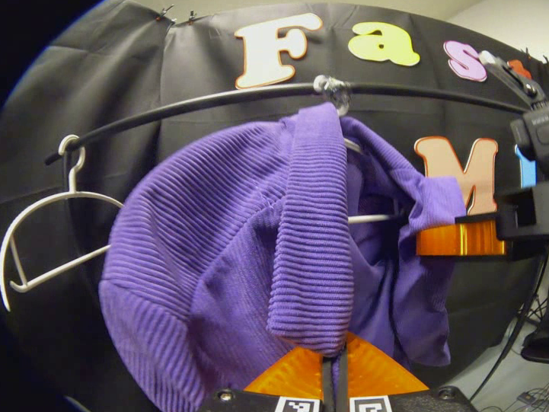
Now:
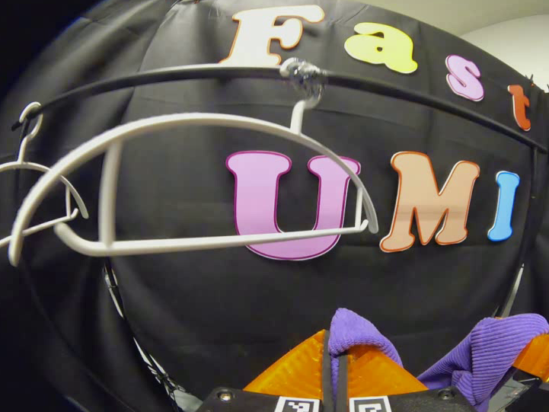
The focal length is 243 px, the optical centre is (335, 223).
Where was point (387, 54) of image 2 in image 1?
[390, 50]
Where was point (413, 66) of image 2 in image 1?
[416, 58]
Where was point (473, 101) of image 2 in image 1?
[478, 82]
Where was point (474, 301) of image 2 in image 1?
[513, 272]
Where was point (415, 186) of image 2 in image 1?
[440, 167]
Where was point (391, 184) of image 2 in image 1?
[418, 169]
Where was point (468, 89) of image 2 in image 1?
[471, 71]
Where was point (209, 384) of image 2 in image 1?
hidden
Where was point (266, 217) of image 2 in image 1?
hidden
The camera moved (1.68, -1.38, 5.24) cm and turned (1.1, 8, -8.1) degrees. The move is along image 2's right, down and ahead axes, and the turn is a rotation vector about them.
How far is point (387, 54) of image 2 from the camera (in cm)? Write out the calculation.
Same point in image 1: (390, 50)
Lens distortion: too large to triangulate
Depth ≈ 52.0 cm
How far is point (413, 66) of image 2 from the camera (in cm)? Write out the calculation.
Same point in image 1: (416, 58)
Lens distortion: too large to triangulate
Depth ≈ 54.4 cm
